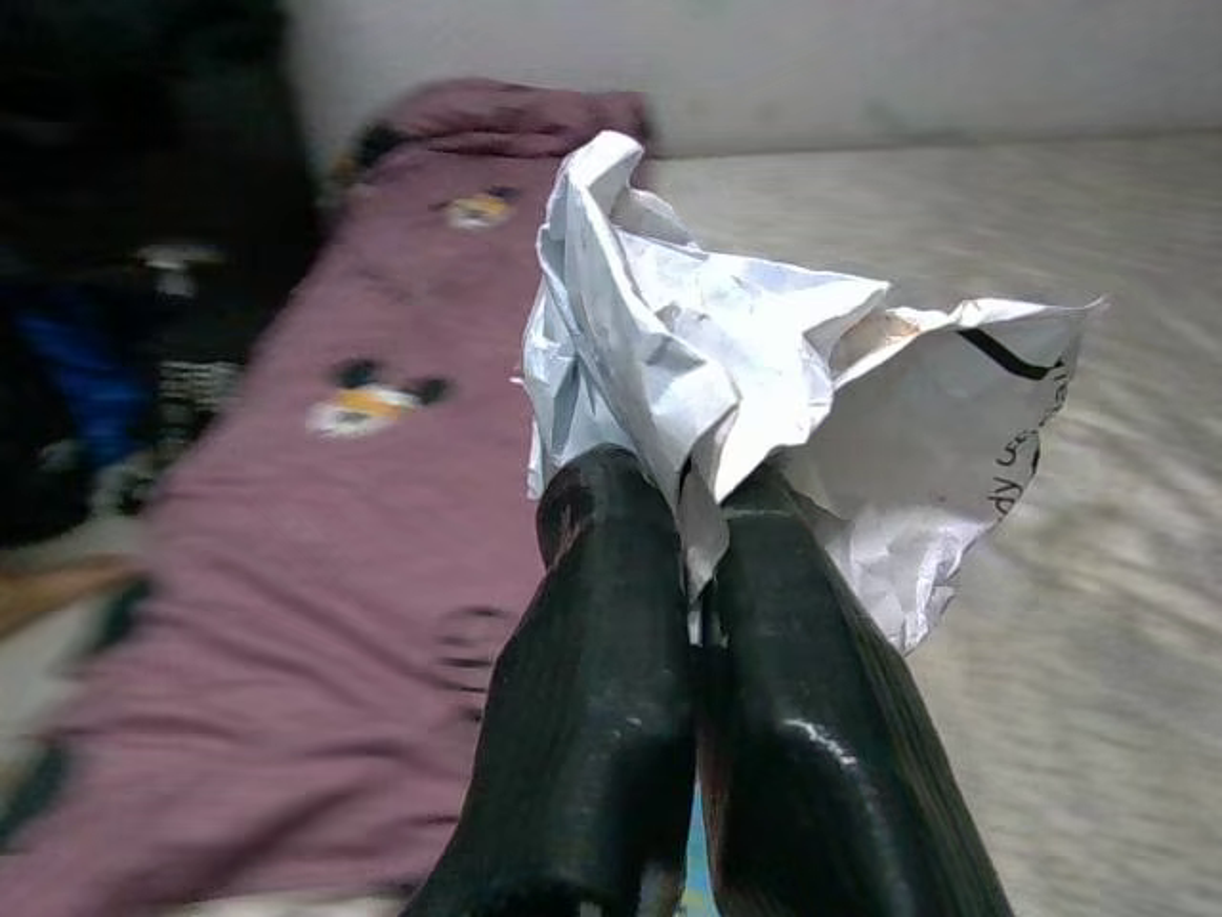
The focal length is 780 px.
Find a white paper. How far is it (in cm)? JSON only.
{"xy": [944, 469], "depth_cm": 10.7}
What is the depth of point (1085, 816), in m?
0.417
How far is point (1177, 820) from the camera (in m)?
0.413
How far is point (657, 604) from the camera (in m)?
0.061
